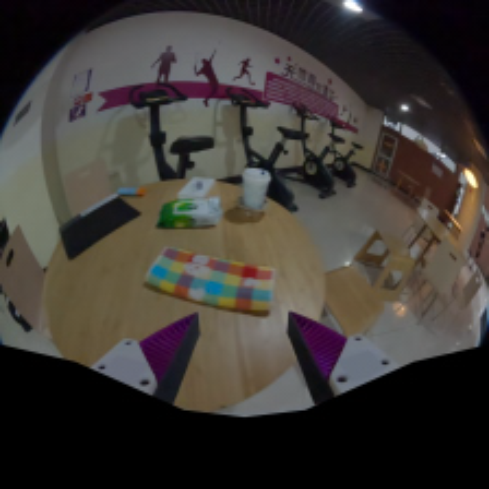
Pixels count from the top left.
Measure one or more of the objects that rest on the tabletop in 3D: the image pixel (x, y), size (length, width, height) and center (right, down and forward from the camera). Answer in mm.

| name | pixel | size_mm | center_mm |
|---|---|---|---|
| colorful checkered cloth | [175, 271] | [284, 122, 27] | [-76, 80, 423] |

